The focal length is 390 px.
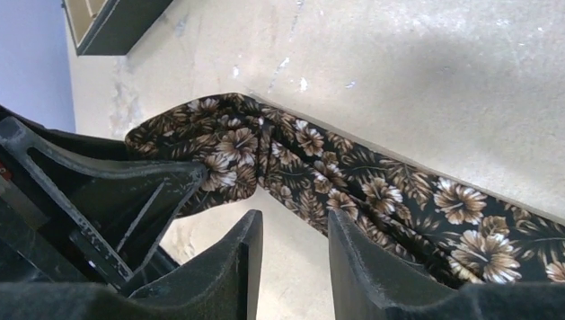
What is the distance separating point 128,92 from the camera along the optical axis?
1.469ft

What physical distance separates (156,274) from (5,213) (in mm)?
314

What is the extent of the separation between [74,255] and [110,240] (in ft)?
0.061

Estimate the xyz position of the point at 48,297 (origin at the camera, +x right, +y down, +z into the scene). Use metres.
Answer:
(-0.020, 0.012, 0.034)

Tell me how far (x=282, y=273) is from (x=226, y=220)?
0.075 metres

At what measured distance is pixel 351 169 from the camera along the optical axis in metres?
0.223

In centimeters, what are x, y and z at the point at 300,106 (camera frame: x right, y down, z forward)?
(1.2, -3.4, 25.3)

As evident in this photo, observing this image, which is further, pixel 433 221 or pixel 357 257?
pixel 433 221

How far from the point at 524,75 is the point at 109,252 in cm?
20.2

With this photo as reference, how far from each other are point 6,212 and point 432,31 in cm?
19.5

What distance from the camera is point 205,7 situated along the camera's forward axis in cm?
31.1

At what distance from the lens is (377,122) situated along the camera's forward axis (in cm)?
21.1

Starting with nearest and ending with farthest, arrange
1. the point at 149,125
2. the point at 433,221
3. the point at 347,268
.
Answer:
the point at 347,268, the point at 433,221, the point at 149,125

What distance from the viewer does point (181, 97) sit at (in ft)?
1.191

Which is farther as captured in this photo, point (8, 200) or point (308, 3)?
point (308, 3)

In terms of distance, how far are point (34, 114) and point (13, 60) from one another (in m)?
0.081

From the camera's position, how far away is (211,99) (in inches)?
10.37

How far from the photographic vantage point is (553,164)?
152mm

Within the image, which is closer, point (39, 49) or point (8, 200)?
point (8, 200)

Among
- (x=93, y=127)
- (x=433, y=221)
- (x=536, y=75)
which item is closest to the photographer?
(x=536, y=75)

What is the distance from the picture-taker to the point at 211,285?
0.076 meters

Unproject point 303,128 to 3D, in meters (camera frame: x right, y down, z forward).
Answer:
(0.013, -0.019, 0.245)

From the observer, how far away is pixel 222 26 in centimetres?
30.0
